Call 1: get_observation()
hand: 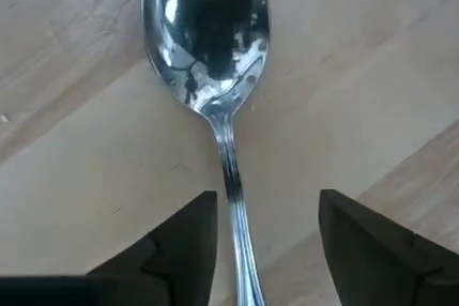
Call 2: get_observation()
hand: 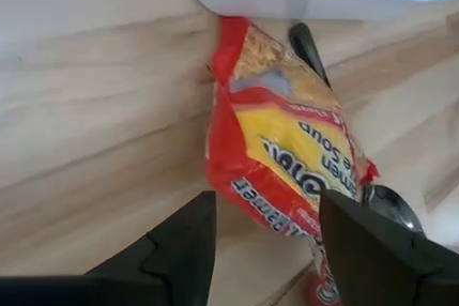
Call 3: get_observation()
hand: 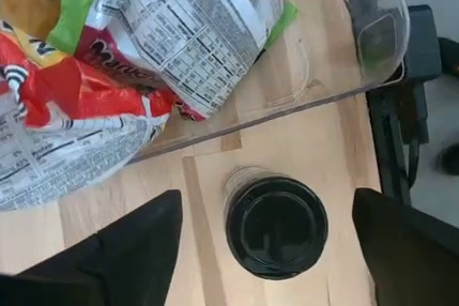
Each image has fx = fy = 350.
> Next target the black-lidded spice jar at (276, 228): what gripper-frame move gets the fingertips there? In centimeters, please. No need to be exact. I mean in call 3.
0 cm right, 3 cm down and 3 cm forward
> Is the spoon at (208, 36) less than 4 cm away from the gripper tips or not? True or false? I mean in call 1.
false
